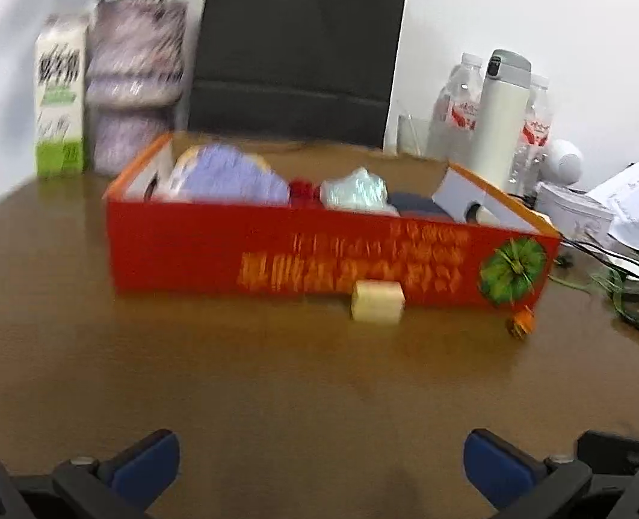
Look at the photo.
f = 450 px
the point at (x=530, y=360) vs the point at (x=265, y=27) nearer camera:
The point at (x=530, y=360)
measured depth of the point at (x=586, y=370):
27.0 cm
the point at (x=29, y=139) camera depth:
59.4 cm
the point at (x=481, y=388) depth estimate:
24.1 cm
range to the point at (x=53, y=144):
52.1 cm
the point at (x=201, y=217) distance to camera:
25.6 cm
